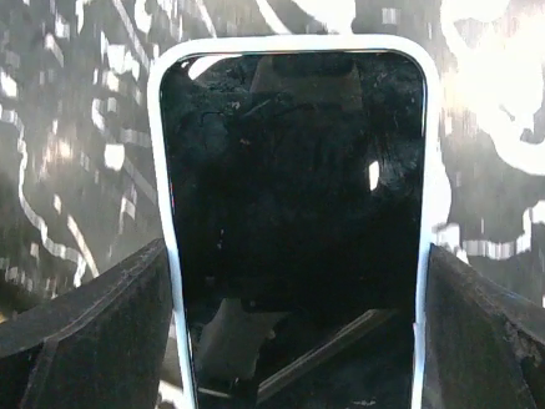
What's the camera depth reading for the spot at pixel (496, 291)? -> 10.2 cm
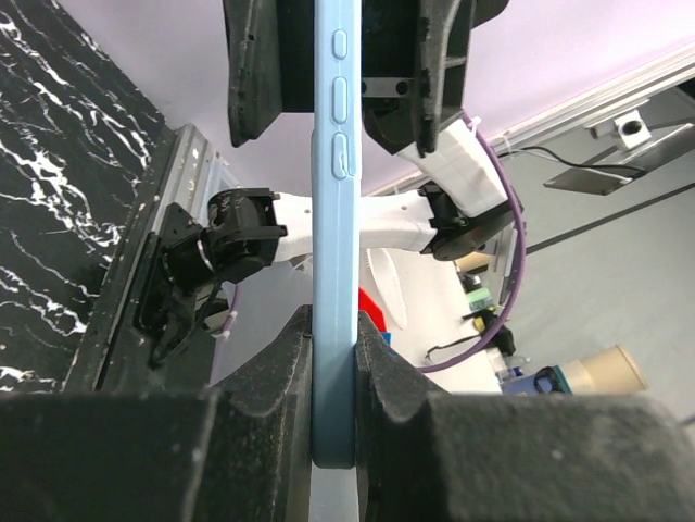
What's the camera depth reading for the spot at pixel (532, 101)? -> 70.2 cm
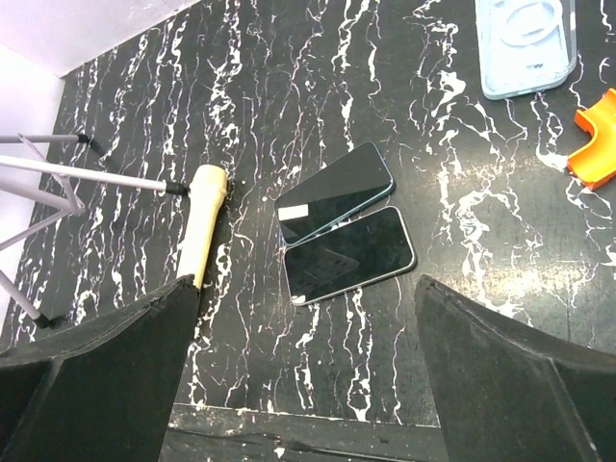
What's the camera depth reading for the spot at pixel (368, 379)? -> 37.1 cm
